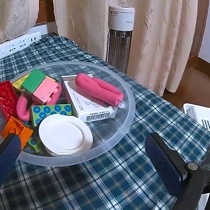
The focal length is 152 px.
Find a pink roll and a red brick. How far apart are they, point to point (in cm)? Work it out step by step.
Pink roll: pixel (99, 89), depth ~ 21.7 cm
Red brick: pixel (5, 98), depth ~ 21.4 cm
Difference in the image plane ~ 14.4 cm
Depth difference = 21.7 - 21.4 = 0.3 cm
Straight-line distance = sqrt(difference in the image plane**2 + depth difference**2) = sqrt(14.4**2 + 0.3**2) = 14.4 cm
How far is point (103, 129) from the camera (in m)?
0.216
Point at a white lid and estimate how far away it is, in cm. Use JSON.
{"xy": [66, 134], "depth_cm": 17.9}
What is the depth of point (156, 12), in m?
0.746
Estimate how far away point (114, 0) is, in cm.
58.6
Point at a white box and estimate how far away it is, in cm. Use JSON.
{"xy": [90, 104], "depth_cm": 22.1}
